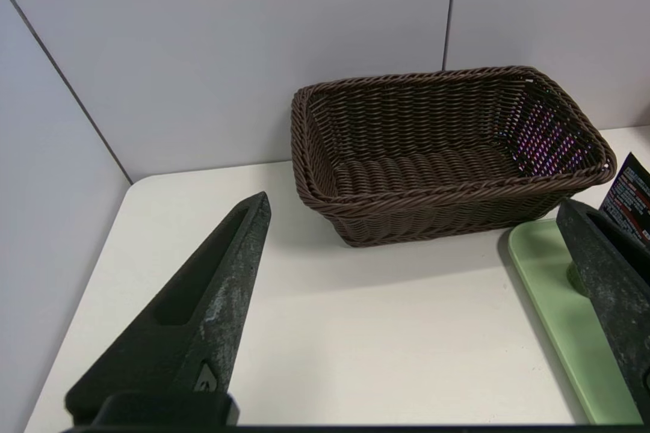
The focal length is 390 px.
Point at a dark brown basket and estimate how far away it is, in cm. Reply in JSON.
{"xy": [440, 154], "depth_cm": 50.1}
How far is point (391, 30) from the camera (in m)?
0.412
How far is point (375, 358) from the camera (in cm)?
33.0
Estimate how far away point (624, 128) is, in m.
0.561
